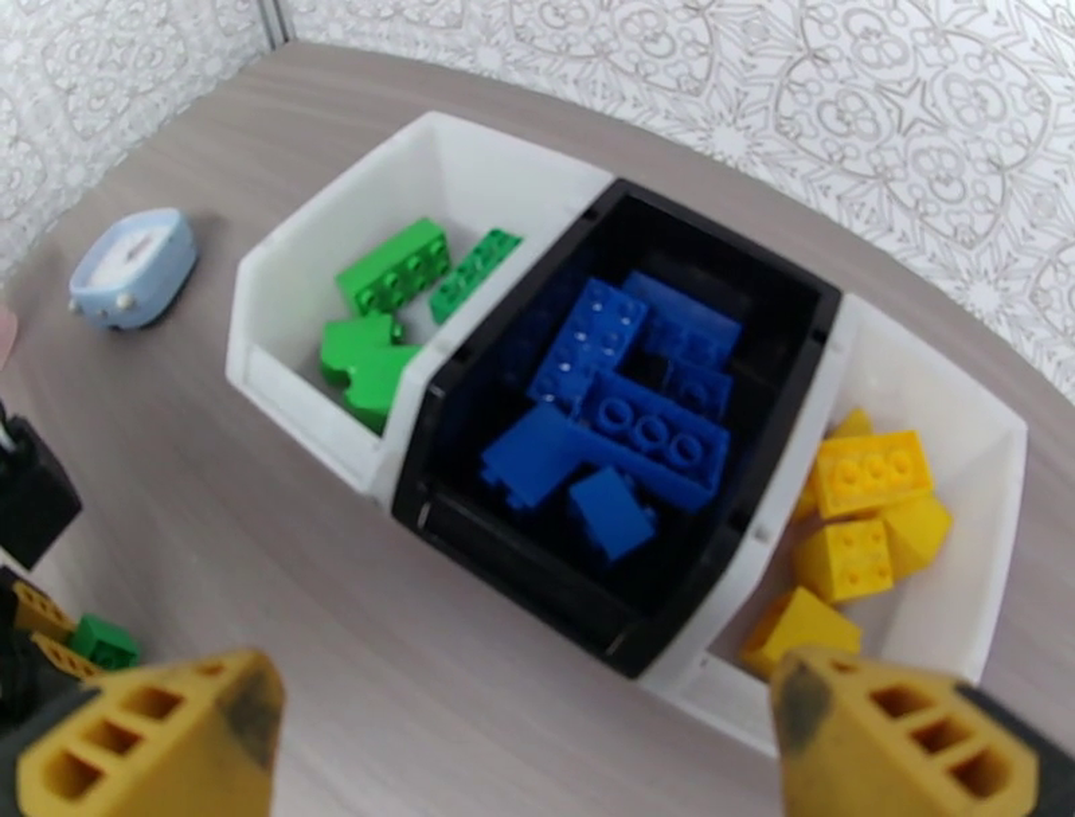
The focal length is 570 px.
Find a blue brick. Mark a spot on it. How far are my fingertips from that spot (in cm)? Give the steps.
Where the fingertips would meet: at (547, 691), depth ≈ 9.0 cm
Blue brick: at (617, 523), depth ≈ 20.2 cm
Forward = object depth − fingertip depth = 20.2 − 9.0 = 11.2 cm
Right of the fingertips ≈ 2.8 cm
Down from the fingertips ≈ -0.8 cm
Distance = √(forward² + right² + down²) = √(11.2² + 2.8² + (-0.8)²) = 11.6 cm
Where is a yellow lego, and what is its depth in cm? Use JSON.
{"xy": [882, 469], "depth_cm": 21.3}
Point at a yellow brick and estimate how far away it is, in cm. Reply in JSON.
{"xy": [841, 563], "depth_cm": 19.9}
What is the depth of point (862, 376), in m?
0.234
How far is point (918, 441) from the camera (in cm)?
21.5
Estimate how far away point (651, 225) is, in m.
0.250
